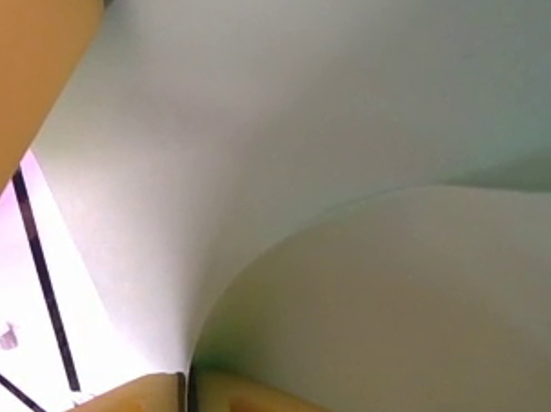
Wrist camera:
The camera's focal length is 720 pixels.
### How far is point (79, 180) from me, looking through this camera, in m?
0.094

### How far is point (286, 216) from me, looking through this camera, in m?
0.071

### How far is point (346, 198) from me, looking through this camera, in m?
0.065

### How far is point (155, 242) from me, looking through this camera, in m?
0.089

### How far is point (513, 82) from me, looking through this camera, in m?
0.051

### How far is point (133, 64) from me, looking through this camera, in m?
0.076

